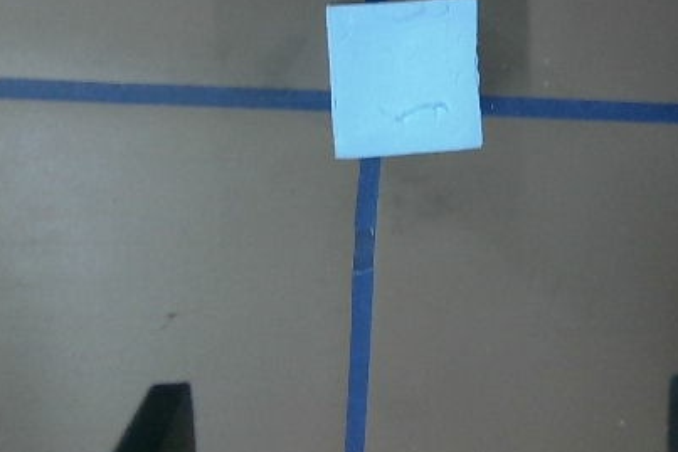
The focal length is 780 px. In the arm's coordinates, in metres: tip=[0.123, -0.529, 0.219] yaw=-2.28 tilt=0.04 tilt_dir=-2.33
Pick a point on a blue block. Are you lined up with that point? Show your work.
Blue block: pixel (401, 56)
Going straight down, the gripper lands at: (377, 182)
Offset right in the picture ≈ 0.008 m
Offset up in the picture ≈ 0.063 m
Picture right, in the arm's axes = (cos(yaw), sin(yaw)) = (cos(-2.28), sin(-2.28)) = (-0.651, -0.759)
Picture up, in the arm's axes = (-sin(yaw), cos(yaw)) = (0.759, -0.651)
Move = offset right × picture right + offset up × picture up = 0.008 × (-0.651, -0.759) + 0.063 × (0.759, -0.651) = (0.043, -0.047) m
New position = tip + move = (0.123, -0.529) + (0.043, -0.047) = (0.166, -0.576) m
Length of the move = √(0.043² + (-0.047)²) = 0.064 m
Lined up (within 0.02 m)? 0.064 ≥ 0.02, so no
